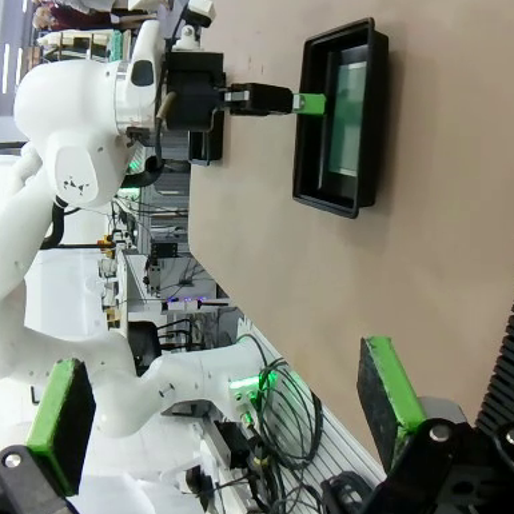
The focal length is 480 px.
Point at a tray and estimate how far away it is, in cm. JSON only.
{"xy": [309, 128], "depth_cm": 54.7}
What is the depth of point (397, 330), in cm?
44.7
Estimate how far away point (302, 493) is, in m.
0.91
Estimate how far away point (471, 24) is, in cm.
34.0
